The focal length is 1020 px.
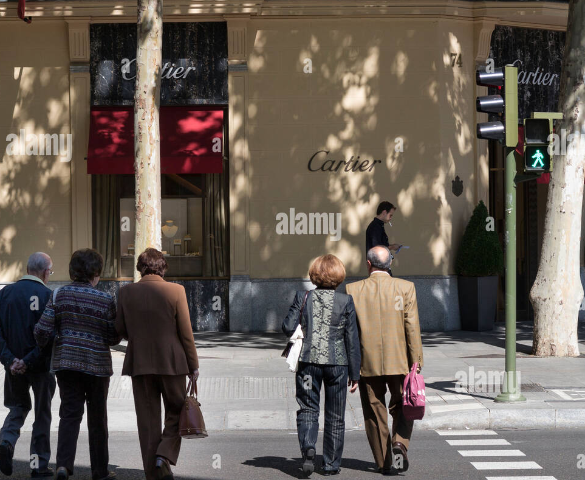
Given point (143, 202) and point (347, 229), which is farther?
point (347, 229)

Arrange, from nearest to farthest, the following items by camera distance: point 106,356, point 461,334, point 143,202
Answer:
1. point 106,356
2. point 143,202
3. point 461,334

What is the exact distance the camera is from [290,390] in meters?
11.5

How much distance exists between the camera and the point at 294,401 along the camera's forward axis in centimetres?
1099

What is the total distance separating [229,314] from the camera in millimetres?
16832

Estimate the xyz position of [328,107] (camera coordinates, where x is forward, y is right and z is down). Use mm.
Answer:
(16820, 592, -2187)

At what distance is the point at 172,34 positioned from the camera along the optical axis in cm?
1683

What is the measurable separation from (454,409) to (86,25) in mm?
9683

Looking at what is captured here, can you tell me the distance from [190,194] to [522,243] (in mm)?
6200

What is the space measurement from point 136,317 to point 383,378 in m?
2.00

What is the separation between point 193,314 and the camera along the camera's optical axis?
1686 centimetres

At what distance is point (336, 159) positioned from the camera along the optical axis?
661 inches

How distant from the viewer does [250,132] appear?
55.2 feet

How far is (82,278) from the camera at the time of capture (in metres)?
7.62

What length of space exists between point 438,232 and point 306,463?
31.1ft

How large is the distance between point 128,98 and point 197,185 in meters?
1.81

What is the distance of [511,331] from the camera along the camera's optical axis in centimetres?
1043

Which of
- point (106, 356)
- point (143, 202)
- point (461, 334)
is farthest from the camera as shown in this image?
point (461, 334)

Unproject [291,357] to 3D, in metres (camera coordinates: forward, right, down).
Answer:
(7.86, 0.00, 0.91)

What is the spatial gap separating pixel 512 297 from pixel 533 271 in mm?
8474

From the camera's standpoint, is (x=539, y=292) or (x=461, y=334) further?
(x=461, y=334)

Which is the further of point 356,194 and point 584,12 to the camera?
point 356,194

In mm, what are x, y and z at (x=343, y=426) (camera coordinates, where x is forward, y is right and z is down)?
(7945, 400, 1461)
